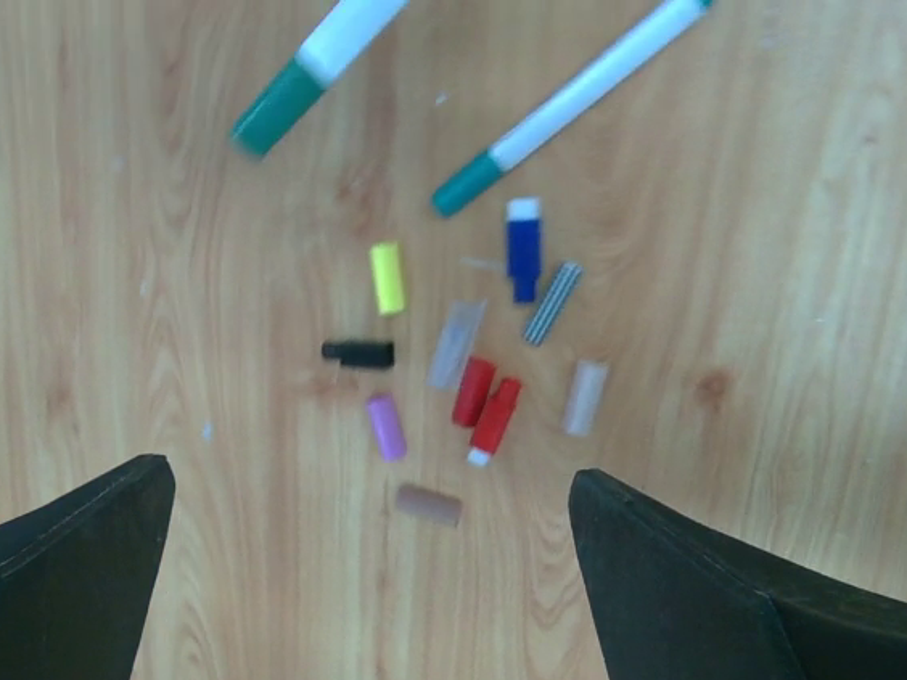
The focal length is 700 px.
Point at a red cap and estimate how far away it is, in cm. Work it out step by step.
Location: (480, 373)
Edges: (462, 425), (483, 361)
Span in pixels = √((483 − 462)² + (425 − 361)²) = 67 px
True span ≈ 3.0 cm
Depth = focal length × true span / span in pixels = 700 × 3.0 / 67 = 31.3 cm
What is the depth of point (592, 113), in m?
0.268
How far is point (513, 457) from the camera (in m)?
0.313
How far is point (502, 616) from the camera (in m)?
0.333
